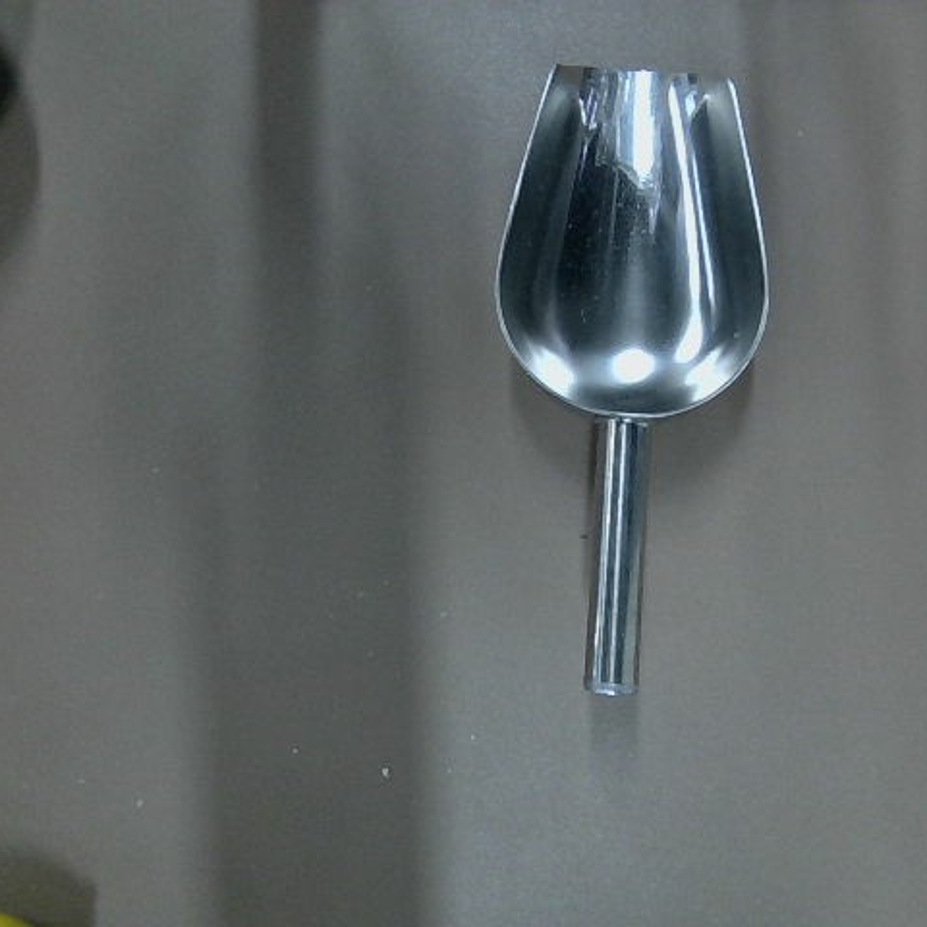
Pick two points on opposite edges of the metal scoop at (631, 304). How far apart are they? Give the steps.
True span: about 22.8 cm
Edges: (631, 72), (631, 692)
Apparent span = 692 - 72 = 620 px
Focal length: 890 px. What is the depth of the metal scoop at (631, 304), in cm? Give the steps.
Distance from the camera = focal length * true span / apparent span = 890 * 22.8 / 620 = 32.7 cm
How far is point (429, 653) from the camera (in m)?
0.352
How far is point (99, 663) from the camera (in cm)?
34.9
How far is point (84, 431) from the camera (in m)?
0.350
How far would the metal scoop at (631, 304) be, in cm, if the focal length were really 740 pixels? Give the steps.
Distance from the camera = focal length * true span / apparent span = 740 * 22.8 / 620 = 27.2 cm
